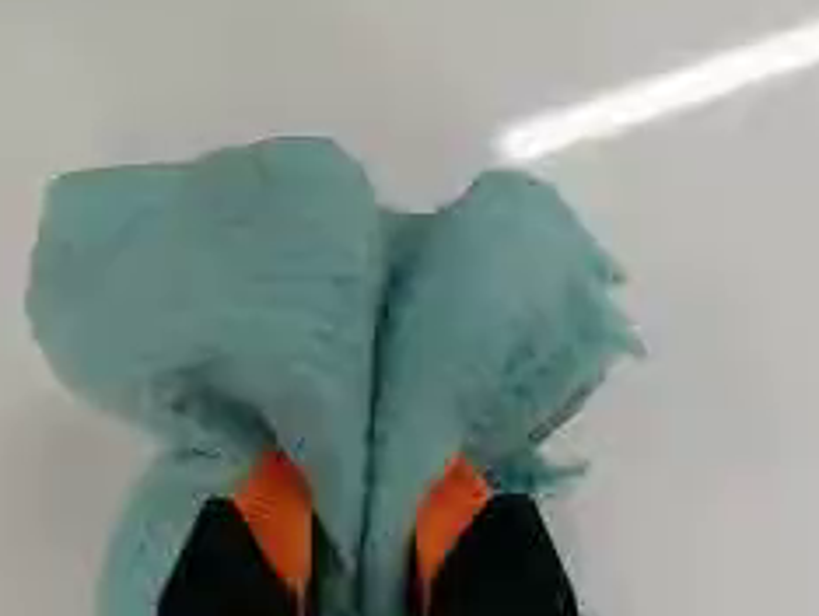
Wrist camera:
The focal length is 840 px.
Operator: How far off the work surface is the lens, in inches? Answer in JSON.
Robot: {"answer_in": 11.6}
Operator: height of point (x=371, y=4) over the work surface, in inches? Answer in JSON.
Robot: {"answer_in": 0.0}
